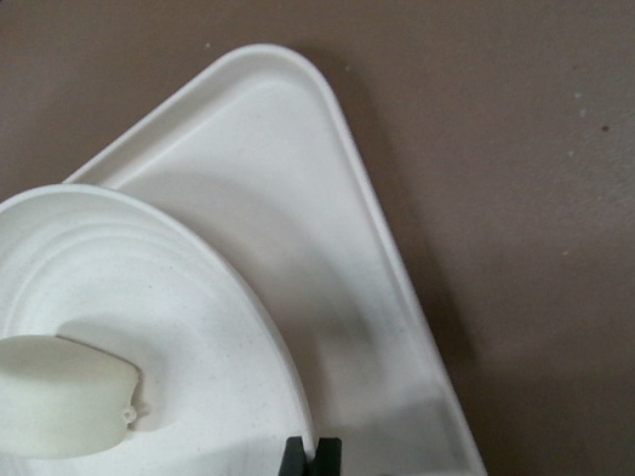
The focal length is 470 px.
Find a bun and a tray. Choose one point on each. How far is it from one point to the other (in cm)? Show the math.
Bun: pixel (57, 395), depth ≈ 17.0 cm
Tray: pixel (354, 292), depth ≈ 16.9 cm
Difference across the image ≈ 11.5 cm
Depth difference = 17.0 - 16.9 = 0.1 cm
Straight-line distance = √(difference across the image² + depth difference²) = √(11.5² + 0.1²) = 11.5 cm
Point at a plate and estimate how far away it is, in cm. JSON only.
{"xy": [161, 304], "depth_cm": 18.4}
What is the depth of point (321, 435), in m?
0.18
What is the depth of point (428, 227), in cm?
15.7
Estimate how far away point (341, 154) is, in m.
0.17
